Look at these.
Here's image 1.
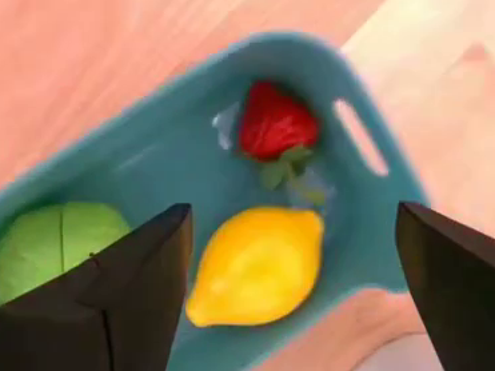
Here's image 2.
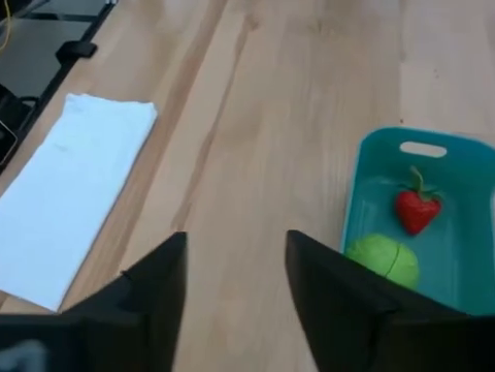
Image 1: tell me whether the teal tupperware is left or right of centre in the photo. left
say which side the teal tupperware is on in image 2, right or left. right
